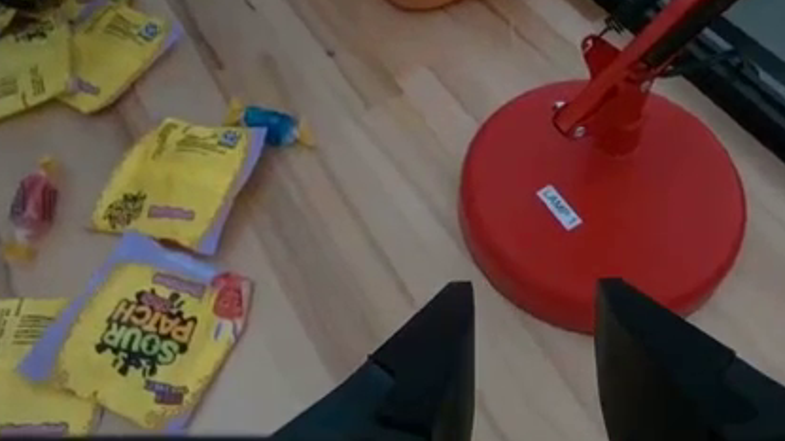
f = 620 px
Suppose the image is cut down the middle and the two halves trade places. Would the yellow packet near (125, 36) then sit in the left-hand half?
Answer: No
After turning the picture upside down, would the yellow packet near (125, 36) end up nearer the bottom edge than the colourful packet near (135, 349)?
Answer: Yes
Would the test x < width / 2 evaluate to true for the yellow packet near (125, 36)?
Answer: Yes
